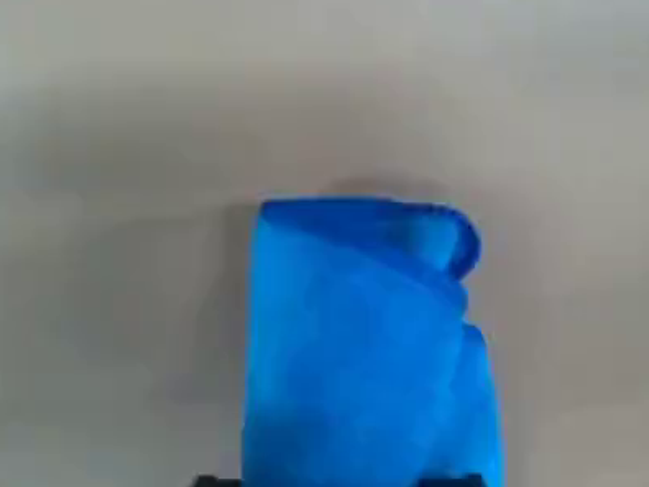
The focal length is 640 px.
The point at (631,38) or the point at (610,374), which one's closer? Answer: point at (631,38)
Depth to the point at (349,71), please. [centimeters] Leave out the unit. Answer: 19.1
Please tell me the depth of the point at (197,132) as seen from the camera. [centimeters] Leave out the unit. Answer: 19.8
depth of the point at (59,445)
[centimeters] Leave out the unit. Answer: 23.0
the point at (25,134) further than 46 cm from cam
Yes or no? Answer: No.
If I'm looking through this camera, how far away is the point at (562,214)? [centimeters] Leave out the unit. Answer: 20.1
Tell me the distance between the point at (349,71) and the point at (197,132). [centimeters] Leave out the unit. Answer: 4.9
